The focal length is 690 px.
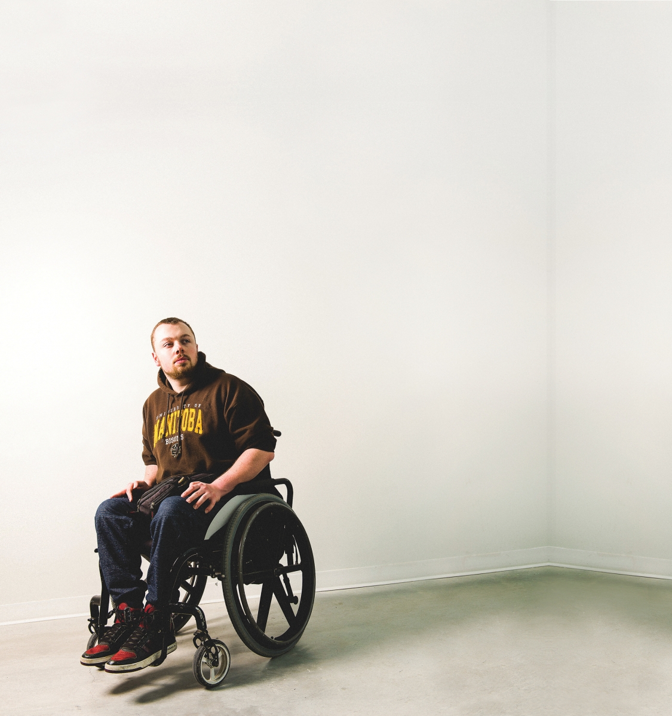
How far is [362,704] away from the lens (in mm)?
1978

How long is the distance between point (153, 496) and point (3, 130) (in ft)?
6.02

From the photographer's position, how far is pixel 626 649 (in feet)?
7.82

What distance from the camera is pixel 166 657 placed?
7.64 ft

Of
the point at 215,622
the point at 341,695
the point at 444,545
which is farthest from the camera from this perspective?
the point at 444,545

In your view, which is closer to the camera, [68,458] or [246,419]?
[246,419]

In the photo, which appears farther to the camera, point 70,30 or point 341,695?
point 70,30

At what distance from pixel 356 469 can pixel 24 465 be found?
1501 mm

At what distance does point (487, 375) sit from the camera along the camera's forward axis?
357cm

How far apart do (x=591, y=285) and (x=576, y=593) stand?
1520mm

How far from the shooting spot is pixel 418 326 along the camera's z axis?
3.48m

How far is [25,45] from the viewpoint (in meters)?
3.02

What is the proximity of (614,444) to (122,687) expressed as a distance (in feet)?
8.21

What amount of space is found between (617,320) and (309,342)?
1.54 metres

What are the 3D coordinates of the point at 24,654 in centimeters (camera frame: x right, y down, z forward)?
(-115, 109, 253)

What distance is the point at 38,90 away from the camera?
302cm

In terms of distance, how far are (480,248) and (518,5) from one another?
1333 mm

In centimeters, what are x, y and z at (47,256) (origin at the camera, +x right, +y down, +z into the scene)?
(-127, -45, 303)

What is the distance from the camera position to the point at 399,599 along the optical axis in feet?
10.0

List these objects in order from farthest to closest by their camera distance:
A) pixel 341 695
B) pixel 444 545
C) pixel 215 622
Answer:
pixel 444 545
pixel 215 622
pixel 341 695

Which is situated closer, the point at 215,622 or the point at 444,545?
the point at 215,622

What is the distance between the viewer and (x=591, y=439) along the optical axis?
352 cm

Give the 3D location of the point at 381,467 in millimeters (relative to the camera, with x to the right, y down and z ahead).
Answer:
(224, 542, 3395)
